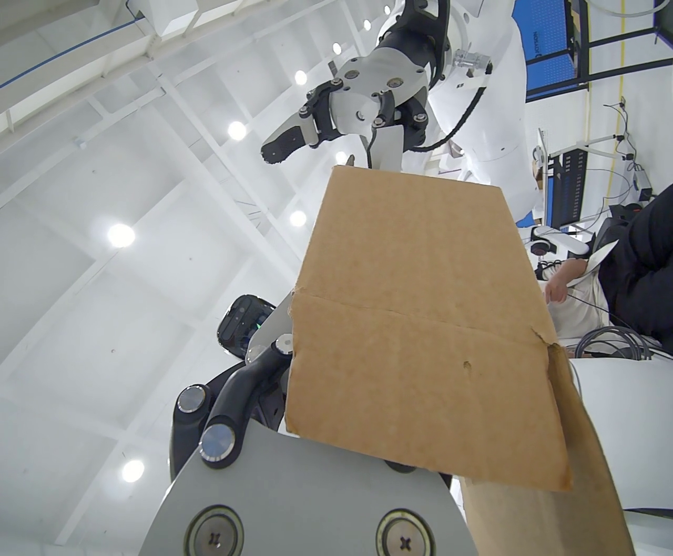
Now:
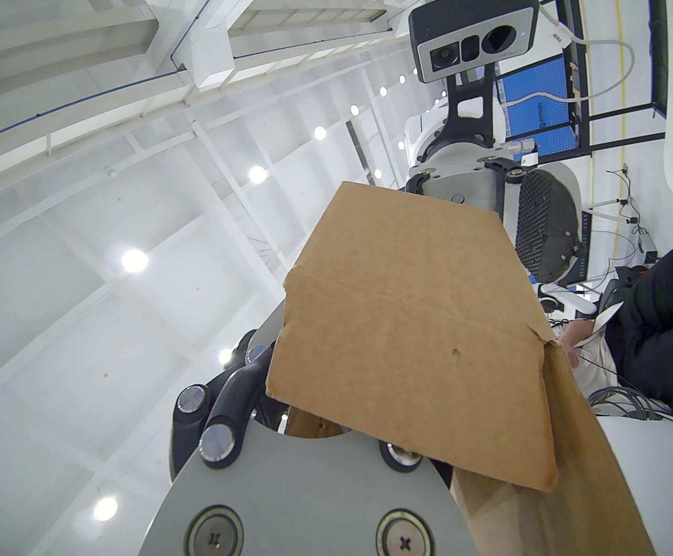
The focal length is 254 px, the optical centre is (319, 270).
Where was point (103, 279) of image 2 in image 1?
[93, 257]
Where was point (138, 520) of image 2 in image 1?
[166, 476]
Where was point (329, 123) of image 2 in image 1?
[310, 66]
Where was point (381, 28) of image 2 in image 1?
out of view
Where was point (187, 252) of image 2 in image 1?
[174, 222]
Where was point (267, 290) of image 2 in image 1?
[261, 254]
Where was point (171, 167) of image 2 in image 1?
[143, 130]
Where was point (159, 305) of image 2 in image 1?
[154, 277]
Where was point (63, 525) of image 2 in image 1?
[94, 490]
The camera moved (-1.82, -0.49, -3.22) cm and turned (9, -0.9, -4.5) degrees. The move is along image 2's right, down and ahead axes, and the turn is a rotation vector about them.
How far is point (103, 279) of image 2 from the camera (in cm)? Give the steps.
Same point in image 1: (93, 257)
Lens distortion: small
Corrected for the turn = (93, 257) rotated by (-9, 0.9, 4.5) degrees = (100, 280)
Shift in x = 100 − 103 = -3 px, too small to triangulate
Estimated depth ≈ 296.7 cm
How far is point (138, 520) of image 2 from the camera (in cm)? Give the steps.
Same point in image 1: (166, 476)
Lens distortion: too large to triangulate
Estimated depth ≈ 306.6 cm
